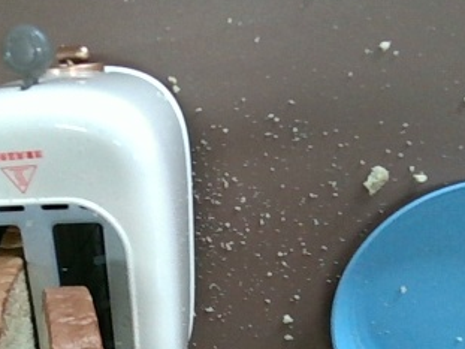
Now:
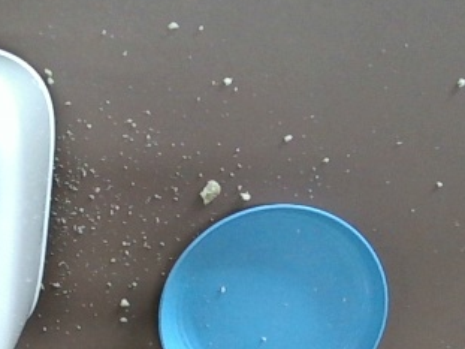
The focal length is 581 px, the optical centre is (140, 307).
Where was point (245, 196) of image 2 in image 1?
[421, 178]
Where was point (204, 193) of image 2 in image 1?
[368, 183]
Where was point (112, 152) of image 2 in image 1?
[255, 154]
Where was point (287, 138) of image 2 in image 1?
out of view
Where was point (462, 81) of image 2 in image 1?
out of view
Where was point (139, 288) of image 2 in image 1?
[303, 300]
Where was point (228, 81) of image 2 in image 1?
[385, 45]
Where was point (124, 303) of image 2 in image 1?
[287, 319]
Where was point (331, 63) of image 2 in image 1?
out of view
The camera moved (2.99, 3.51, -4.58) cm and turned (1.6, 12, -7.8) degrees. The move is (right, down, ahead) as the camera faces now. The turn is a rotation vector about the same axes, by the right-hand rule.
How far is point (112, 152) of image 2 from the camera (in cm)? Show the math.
Match in image 1: (255, 154)
Lens distortion: small
Without the rotation = (255, 154) rotated by (-1.6, -12, 7.8) degrees = (150, 183)
Shift in x = 150 - 112 = 38 px
Pixels from centre = 150 - 140 = 10 px
Depth = (focal length * move right - pixels from centre * move ahead) / shift = (581 * 2.99 - 10 * (-4.58)) / 38 = (1737.19 - (-45.8)) / 38 = 1782.99 / 38 = 46.9 cm
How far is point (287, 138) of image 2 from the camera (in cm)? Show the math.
Match in image 1: out of view, so can't triangulate
Estimated depth ≈ 46.6 cm
